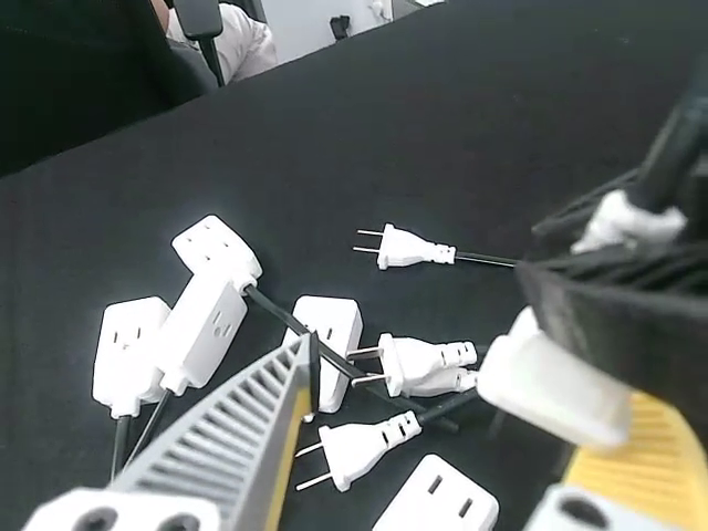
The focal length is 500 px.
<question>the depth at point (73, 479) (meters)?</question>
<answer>0.223 m</answer>
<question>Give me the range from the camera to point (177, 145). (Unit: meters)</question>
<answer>0.381 m</answer>
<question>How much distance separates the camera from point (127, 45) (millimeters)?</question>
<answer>581 mm</answer>
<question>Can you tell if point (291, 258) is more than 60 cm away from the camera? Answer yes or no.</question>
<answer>no</answer>
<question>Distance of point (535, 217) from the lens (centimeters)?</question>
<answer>27.8 cm</answer>
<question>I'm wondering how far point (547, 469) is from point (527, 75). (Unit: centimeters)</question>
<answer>28.4 cm</answer>
